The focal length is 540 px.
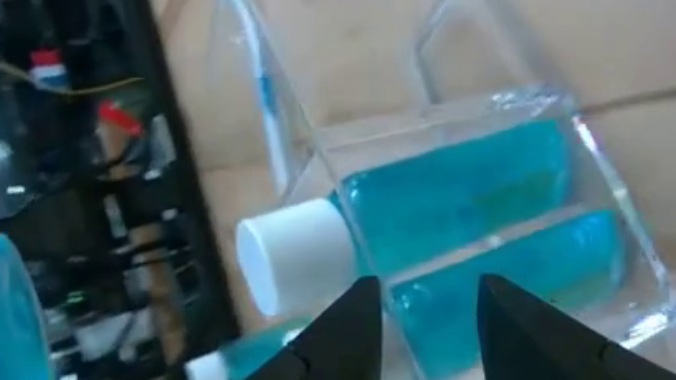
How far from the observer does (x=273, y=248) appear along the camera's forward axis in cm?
14.7

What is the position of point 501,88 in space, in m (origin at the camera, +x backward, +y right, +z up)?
(-0.170, 0.053, 0.033)

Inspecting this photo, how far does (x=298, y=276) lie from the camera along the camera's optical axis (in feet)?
0.482

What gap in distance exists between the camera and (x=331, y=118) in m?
0.283

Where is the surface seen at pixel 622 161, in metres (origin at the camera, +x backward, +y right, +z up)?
(-0.137, 0.076, 0.008)

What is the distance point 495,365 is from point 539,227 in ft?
0.181

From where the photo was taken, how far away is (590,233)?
0.135m

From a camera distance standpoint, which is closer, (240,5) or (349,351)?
(349,351)

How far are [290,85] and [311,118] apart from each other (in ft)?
0.100

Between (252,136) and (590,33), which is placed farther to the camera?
(252,136)

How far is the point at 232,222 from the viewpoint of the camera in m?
0.534

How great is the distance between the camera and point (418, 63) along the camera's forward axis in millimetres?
206

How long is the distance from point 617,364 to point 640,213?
8.6 cm

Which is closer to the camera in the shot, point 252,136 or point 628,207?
point 628,207

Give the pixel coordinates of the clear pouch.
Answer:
[440, 167]

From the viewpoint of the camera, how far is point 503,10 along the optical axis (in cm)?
16.2

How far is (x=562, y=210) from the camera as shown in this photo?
0.461 feet

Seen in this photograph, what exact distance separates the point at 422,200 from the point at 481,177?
18mm
